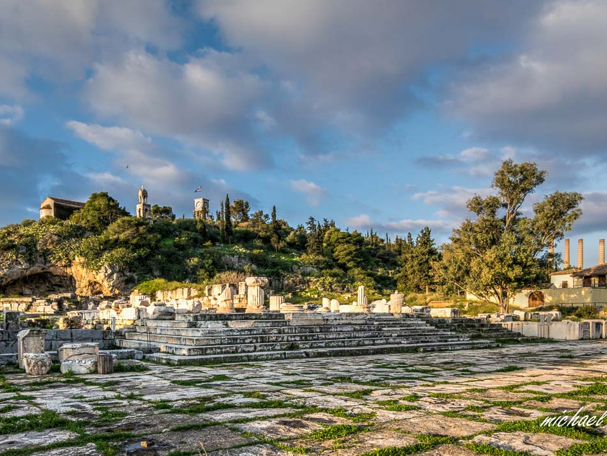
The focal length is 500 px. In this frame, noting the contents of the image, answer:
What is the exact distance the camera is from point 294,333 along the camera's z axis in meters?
13.2

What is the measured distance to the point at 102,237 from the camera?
1932 inches

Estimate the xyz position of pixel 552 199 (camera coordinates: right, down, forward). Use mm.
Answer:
(18514, -2064, 36473)

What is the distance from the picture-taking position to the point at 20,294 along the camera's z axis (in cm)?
5014

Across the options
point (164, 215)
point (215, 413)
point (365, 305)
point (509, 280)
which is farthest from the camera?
point (164, 215)

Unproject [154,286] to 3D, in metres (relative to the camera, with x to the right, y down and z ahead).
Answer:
(-12.99, 5.08, 43.28)

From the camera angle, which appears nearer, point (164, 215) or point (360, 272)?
point (360, 272)

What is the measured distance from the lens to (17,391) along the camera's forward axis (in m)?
6.87

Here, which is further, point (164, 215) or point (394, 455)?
point (164, 215)

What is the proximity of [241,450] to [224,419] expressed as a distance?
1097mm

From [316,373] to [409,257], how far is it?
136 feet

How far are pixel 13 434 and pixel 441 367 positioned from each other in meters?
7.35

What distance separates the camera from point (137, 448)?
3895 mm

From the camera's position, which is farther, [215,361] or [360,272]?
[360,272]

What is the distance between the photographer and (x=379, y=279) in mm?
55819

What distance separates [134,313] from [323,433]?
13926 mm

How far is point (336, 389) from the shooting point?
21.9 ft

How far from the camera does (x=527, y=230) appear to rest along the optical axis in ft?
118

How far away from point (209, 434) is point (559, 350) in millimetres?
12027

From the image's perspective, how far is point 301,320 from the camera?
13975mm

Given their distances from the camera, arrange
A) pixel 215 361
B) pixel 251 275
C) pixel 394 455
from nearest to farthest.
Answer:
pixel 394 455 < pixel 215 361 < pixel 251 275

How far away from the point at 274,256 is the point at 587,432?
2175 inches

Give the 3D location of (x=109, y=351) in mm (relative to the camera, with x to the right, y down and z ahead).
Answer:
(-4141, 2650, 10654)
